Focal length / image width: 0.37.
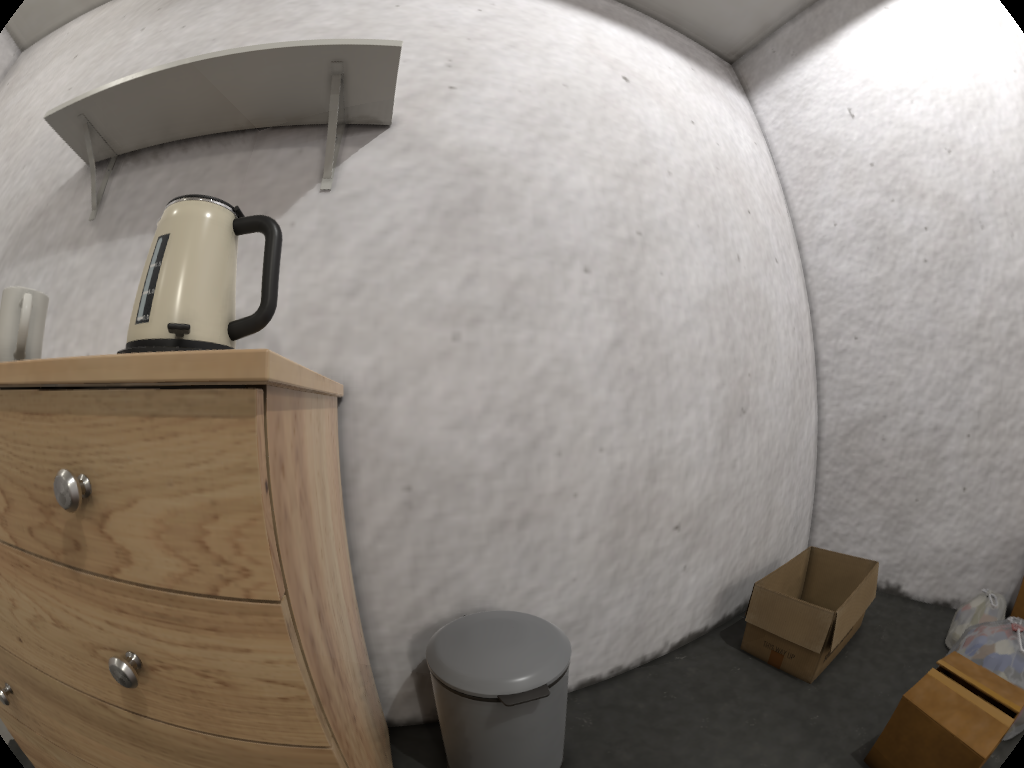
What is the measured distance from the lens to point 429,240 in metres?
0.701

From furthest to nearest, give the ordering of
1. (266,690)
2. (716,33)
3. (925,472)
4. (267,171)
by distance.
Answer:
(716,33)
(925,472)
(267,171)
(266,690)

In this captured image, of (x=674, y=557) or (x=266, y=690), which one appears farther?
(x=674, y=557)

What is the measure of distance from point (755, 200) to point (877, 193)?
539 mm

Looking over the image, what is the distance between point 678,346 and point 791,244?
924mm

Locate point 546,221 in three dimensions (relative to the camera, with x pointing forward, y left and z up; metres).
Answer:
(0.790, -0.078, 0.368)

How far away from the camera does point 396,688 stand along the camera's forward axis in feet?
2.010

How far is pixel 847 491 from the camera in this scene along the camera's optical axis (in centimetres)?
99.7

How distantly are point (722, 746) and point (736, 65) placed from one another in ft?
8.945

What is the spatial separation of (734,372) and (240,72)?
142.2 centimetres

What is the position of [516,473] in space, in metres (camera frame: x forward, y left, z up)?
(0.734, -0.009, -0.179)

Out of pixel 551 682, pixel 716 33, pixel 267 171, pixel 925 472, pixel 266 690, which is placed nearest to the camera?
pixel 266 690

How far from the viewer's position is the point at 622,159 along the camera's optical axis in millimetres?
885

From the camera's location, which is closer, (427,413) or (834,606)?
(427,413)

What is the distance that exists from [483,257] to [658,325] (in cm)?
46.0

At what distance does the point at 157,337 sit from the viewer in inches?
10.55

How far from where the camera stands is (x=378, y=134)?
67.1cm

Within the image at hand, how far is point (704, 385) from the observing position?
922 mm

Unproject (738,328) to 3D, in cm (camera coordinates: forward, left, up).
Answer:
(99.1, -69.1, 16.9)

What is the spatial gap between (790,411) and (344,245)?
1441mm

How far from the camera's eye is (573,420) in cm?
78.2

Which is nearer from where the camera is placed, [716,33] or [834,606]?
[834,606]

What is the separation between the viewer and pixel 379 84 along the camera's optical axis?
542 millimetres
